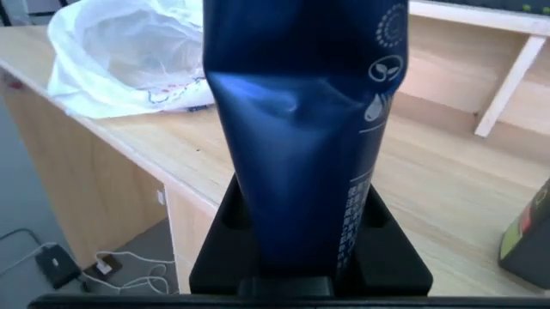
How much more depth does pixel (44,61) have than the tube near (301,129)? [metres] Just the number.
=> 0.558
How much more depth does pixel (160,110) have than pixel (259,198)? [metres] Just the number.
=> 0.344
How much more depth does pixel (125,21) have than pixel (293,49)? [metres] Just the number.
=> 0.462
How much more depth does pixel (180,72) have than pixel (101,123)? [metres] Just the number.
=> 0.183
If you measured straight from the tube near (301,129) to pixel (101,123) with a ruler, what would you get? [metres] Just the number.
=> 0.417
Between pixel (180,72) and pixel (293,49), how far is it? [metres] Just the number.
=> 0.578
